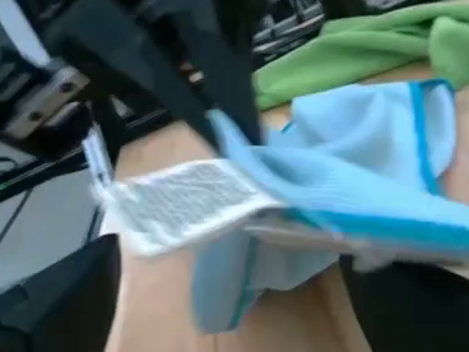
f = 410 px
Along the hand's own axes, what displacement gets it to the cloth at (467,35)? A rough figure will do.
right: 9 in; up: 2 in; forward: 10 in
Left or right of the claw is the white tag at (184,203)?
left
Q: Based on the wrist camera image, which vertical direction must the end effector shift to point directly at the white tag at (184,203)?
up
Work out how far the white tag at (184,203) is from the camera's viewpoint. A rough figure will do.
around 4 in
